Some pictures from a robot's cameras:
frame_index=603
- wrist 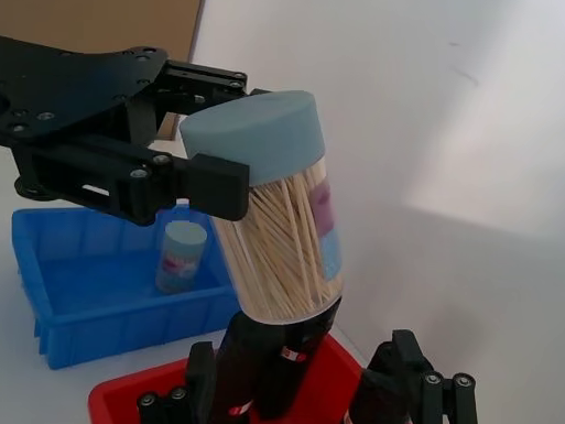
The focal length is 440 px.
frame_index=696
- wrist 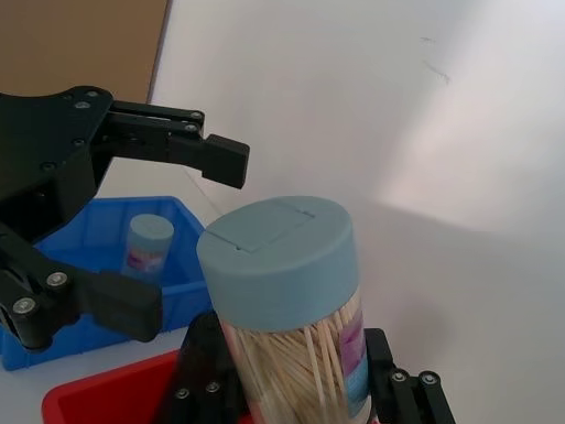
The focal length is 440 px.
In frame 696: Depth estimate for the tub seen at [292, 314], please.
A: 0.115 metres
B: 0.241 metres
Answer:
A
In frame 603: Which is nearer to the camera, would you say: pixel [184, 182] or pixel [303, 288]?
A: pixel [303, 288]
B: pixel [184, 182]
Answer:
B
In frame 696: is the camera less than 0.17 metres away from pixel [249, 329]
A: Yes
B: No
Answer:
A
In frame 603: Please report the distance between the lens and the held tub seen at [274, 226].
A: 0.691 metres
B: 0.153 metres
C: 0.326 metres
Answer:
B
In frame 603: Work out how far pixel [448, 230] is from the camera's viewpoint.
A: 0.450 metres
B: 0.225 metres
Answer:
A
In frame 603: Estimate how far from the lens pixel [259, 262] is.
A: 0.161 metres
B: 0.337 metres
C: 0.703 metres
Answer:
A
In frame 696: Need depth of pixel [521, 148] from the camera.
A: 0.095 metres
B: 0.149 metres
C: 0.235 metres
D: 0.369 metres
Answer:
D
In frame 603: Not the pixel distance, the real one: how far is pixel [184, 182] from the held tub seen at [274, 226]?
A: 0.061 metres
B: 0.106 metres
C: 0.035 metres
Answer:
C
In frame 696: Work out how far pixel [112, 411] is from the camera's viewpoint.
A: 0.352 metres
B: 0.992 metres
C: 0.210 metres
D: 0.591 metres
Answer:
A
